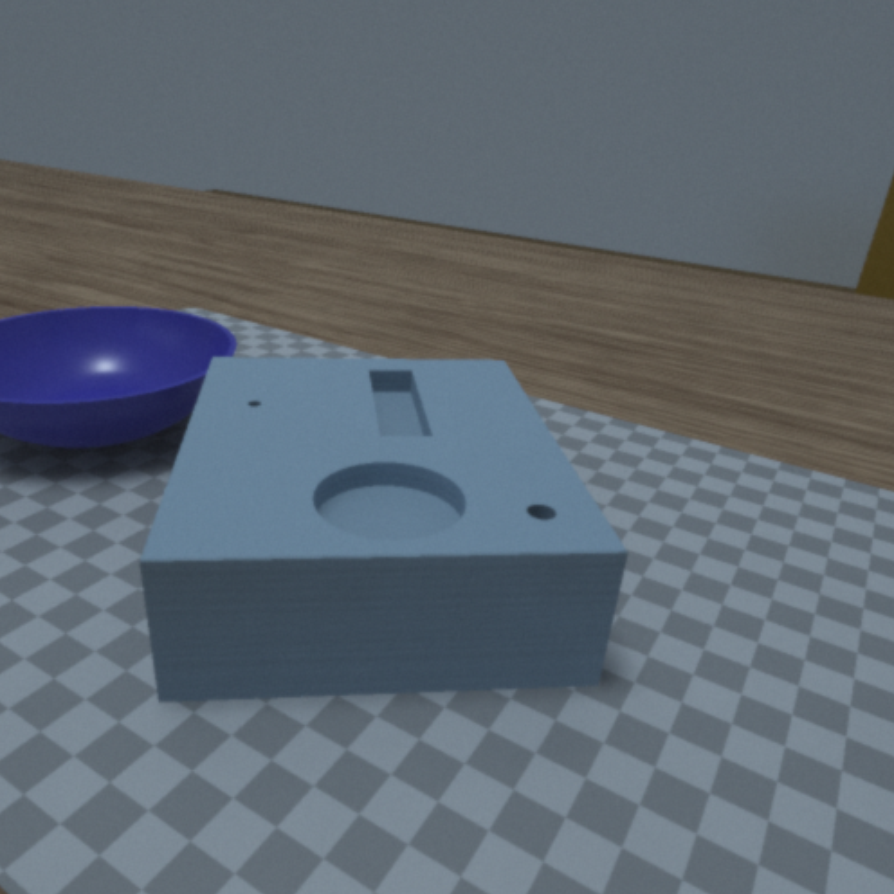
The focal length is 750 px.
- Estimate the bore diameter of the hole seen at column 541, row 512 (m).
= 0.008
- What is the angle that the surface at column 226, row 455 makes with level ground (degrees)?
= 0
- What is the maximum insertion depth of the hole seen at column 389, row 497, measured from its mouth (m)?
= 0.009
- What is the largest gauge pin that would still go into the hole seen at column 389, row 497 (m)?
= 0.044
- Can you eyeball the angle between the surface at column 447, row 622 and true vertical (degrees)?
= 0
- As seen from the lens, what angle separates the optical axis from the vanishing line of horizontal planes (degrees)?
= 26
